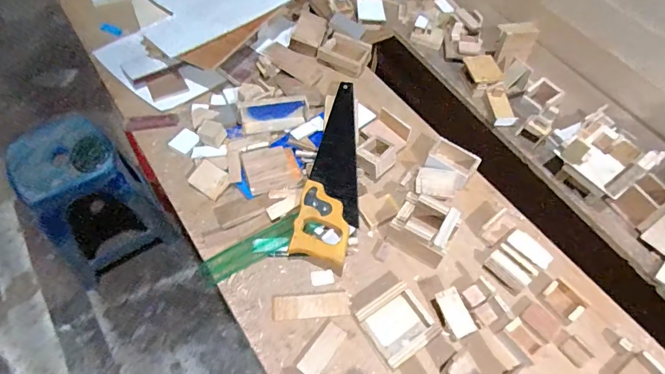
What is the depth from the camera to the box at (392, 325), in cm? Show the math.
Edges: (376, 297), (417, 351)
Actual span parallel to the image plane ≈ 10.3 cm
Apparent span = sqrt((417 - 376)^2 + (351 - 297)^2) = 68 px
Focal length ≈ 410 px
Distance from the camera = focal length * actual span / apparent span = 410 * 10.3 / 68 = 62.1 cm
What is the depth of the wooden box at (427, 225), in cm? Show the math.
Edges: (389, 222), (445, 253)
Actual span parallel to the image plane ≈ 10.9 cm
Apparent span = sqrt((445 - 389)^2 + (253 - 222)^2) = 64 px
Distance from the camera = focal length * actual span / apparent span = 410 * 10.9 / 64 = 69.8 cm
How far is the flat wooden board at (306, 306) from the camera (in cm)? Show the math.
Edges: (272, 309), (350, 303)
Actual span parallel to the image plane ≈ 12.5 cm
Apparent span = sqrt((350 - 272)^2 + (309 - 303)^2) = 78 px
Distance from the camera = focal length * actual span / apparent span = 410 * 12.5 / 78 = 65.7 cm
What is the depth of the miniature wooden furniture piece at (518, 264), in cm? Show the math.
Edges: (536, 240), (500, 281)
Actual span parallel to the image plane ≈ 9.4 cm
Apparent span = sqrt((536 - 500)^2 + (281 - 240)^2) = 55 px
Distance from the camera = focal length * actual span / apparent span = 410 * 9.4 / 55 = 70.1 cm
